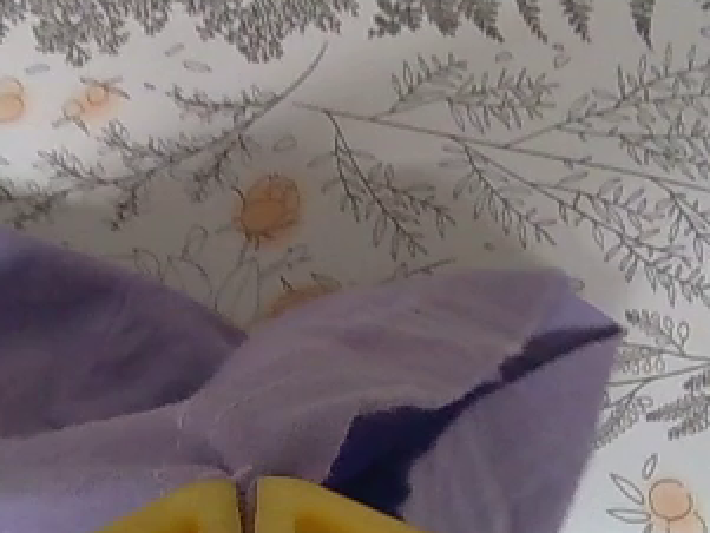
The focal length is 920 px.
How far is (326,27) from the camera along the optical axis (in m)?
0.287

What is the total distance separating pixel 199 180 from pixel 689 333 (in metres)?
0.146

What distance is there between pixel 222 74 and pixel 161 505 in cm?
21.7

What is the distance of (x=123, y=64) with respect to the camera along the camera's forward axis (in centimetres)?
28.5

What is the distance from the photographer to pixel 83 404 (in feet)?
0.832

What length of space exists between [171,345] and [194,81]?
3.33 inches

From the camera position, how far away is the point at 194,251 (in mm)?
275

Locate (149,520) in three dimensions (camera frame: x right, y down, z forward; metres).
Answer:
(-0.018, 0.022, 0.082)

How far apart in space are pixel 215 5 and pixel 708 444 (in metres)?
0.191

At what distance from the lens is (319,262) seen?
0.898ft

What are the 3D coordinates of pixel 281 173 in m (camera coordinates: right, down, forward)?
(-0.023, -0.028, 0.279)

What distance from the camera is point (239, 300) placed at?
27.2cm

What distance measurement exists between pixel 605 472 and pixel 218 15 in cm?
17.6

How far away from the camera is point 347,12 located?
0.943ft

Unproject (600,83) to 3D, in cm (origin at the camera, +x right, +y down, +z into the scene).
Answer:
(7.2, -5.5, 28.2)

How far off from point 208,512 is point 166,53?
22.6 centimetres

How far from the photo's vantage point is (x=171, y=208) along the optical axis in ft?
0.909

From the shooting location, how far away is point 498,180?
0.910ft
